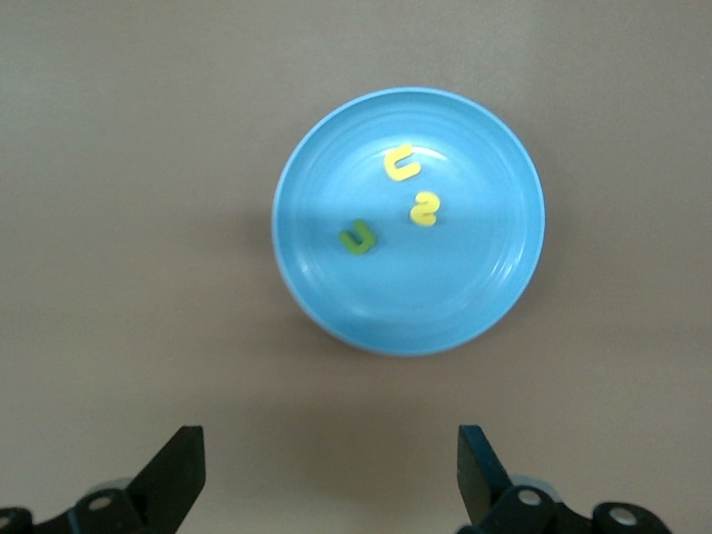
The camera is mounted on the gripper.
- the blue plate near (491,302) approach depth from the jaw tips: 17 cm
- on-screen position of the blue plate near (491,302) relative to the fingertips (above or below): above
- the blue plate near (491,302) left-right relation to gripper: right
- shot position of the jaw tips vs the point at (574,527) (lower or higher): higher
